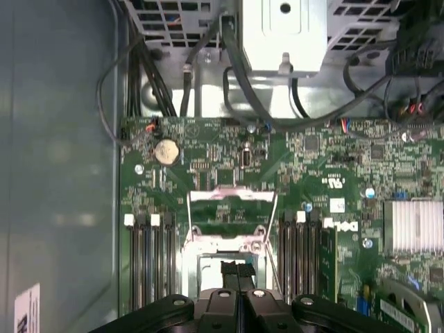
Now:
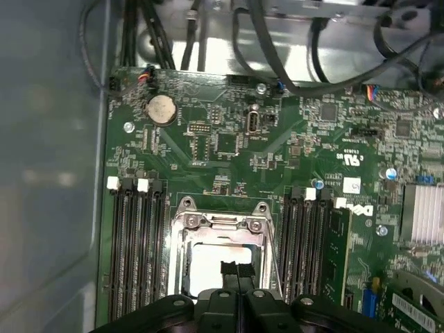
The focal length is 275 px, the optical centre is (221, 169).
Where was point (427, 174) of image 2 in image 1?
[401, 190]
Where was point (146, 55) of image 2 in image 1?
[149, 104]
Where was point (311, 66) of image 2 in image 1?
[293, 103]
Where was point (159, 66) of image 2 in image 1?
[161, 114]
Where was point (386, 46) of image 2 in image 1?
[354, 85]
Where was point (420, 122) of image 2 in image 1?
[391, 146]
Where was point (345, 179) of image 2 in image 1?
[331, 200]
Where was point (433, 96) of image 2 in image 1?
[399, 124]
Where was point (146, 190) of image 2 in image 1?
[158, 224]
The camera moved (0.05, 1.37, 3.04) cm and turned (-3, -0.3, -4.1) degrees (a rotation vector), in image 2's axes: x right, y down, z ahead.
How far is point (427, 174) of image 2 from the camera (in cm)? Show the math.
In image 1: (401, 190)
Lens distortion: small
Corrected for the turn = (401, 190) rotated by (3, 0.3, 4.1) degrees = (401, 188)
Parallax in x = 401 - 427 = -26 px
Pixels from centre = 401 - 221 = 180 px
Depth = (focal length · move right - pixels from centre · move ahead) / parallax = (275 · 0.05 - 180 · 3.04) / (-26) = (13.75 - 547.2) / (-26) = -533.45 / (-26) = 20.5 cm
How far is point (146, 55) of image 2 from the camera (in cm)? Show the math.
In image 1: (149, 104)
Lens distortion: small
Corrected for the turn = (149, 104) rotated by (3, 0.3, 4.1) degrees = (155, 84)
Parallax in y = 84 - 55 = 29 px
Pixels from centre = 84 - 169 = -85 px
Depth = (focal length · move down - pixels from centre · move ahead) / parallax = (275 · 1.37 - (-85) · 3.04) / 29 = (376.75 - (-258.4)) / 29 = 635.15 / 29 = 21.9 cm
